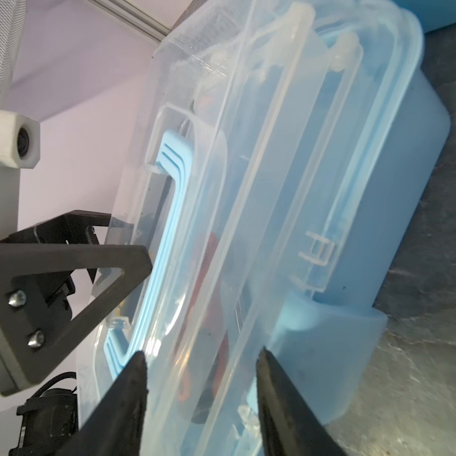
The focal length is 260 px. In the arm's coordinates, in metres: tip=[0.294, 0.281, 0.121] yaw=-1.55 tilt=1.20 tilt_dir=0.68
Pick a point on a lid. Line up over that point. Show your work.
Lid: pixel (278, 81)
Going straight down, the gripper lands at: (251, 364)
Error right in the picture ≈ 0.049 m
Error up in the picture ≈ 0.085 m
Picture right, in the arm's axes = (cos(yaw), sin(yaw)) = (cos(-1.55), sin(-1.55)) = (0.021, -1.000)
Picture up, in the arm's axes = (-sin(yaw), cos(yaw)) = (1.000, 0.021)
Move = error right · picture right + error up · picture up = 0.049 · (0.021, -1.000) + 0.085 · (1.000, 0.021) = (0.086, -0.047) m
Goal = tip + move = (0.294, 0.281) + (0.086, -0.047) = (0.380, 0.234) m
Distance to move = √(0.086² + (-0.047)²) = 0.098 m
Lined up before the move (within 0.02 m)? 0.098 ≥ 0.02, so no
